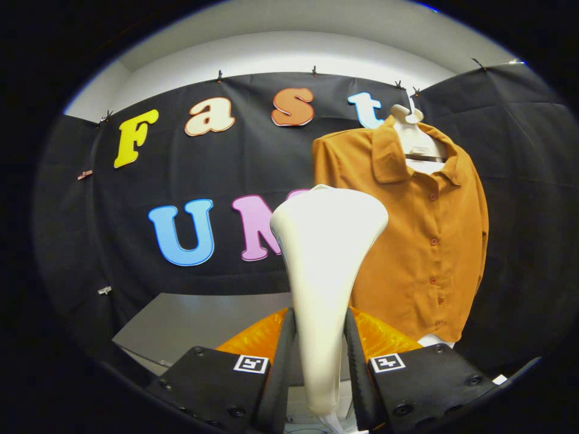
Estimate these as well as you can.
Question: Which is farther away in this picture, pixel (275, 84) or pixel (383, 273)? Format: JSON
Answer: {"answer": "pixel (275, 84)"}

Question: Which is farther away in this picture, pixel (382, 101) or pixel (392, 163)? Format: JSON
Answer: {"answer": "pixel (382, 101)"}

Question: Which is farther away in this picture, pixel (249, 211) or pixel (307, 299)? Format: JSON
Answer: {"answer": "pixel (249, 211)"}

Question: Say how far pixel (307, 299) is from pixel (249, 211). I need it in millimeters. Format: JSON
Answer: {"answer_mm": 808}

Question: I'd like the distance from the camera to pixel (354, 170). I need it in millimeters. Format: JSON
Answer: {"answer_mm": 342}

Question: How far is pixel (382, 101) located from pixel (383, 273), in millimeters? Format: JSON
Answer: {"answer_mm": 1235}

